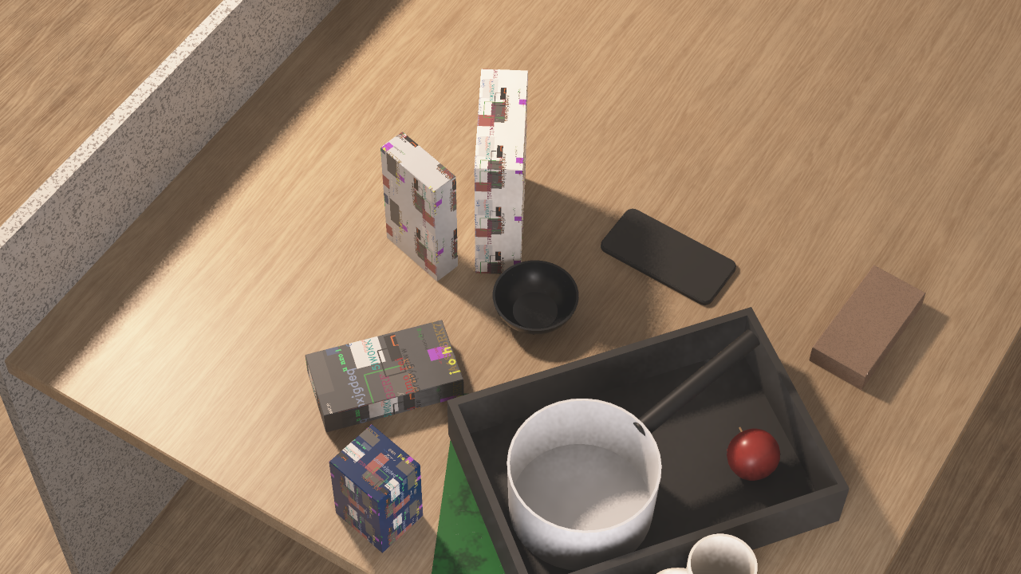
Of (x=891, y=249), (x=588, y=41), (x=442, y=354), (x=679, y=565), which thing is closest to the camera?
(x=679, y=565)

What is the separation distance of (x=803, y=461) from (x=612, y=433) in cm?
22.5

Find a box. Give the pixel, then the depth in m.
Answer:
[419,206], 2.237 m

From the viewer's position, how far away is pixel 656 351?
220.6cm

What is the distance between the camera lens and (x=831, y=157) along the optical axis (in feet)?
8.047

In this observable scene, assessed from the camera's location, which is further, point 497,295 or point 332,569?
point 332,569

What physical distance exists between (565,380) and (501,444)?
10.6cm

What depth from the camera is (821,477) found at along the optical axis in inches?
83.93

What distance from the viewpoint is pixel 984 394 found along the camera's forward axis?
88.59 inches

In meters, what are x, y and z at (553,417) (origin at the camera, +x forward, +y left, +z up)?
(2.133, -0.049, -0.148)

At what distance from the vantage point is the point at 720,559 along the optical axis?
2.066 metres

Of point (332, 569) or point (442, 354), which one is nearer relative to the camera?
point (442, 354)

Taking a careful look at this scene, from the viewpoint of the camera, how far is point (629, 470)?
217.1cm

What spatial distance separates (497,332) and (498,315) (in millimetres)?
25

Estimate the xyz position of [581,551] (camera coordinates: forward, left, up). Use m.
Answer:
(2.059, -0.077, -0.289)

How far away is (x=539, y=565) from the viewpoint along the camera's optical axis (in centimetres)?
210.4

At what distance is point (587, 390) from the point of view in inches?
87.42

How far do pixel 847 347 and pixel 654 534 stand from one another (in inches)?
13.29
